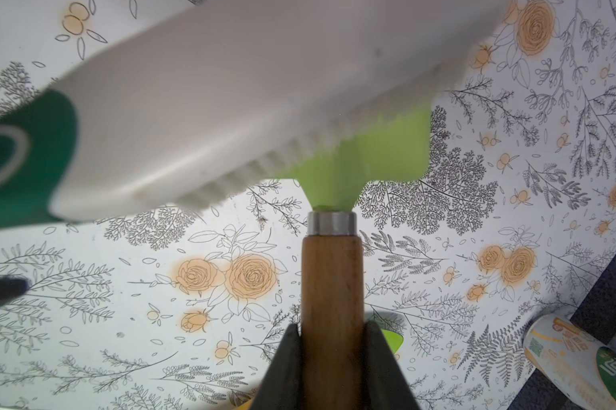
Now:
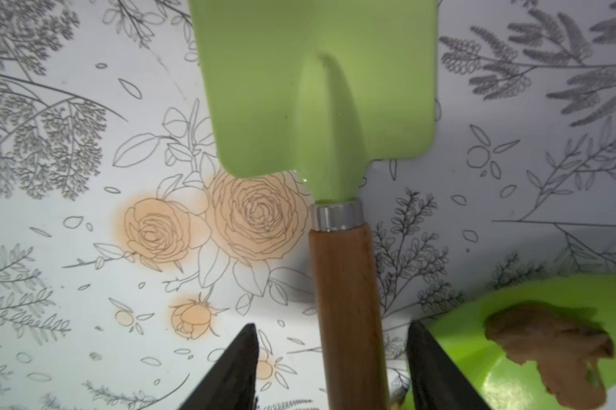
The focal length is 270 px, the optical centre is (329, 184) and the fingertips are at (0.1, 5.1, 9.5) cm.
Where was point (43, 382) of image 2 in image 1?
[71, 347]
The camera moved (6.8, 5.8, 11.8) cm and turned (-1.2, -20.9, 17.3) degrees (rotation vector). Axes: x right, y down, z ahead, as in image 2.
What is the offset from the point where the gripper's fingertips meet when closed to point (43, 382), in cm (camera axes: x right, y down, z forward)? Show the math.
Match in image 1: (71, 347)
Lens distortion: small
Corrected for the turn = (71, 347) rotated by (1.2, 20.9, -17.3) degrees = (259, 351)
Shift in x = 259 − 43 = 216 px
Pixels from centre = 259 − 329 = -70 px
Depth = (focal length × move right − pixels from centre × move ahead) / shift = (270 × 6.8 − (-70) × 11.8) / 216 = (1836 − (-826)) / 216 = 2662 / 216 = 12.3 cm
Right of the camera ≈ -13.1 cm
Down from the camera ≈ 8.4 cm
Offset = (right, down, depth) − fingertips = (-13.1, 8.4, 12.3) − (0.1, 5.1, 9.5) = (-13.2, 3.3, 2.8) cm
Between the fingers? no
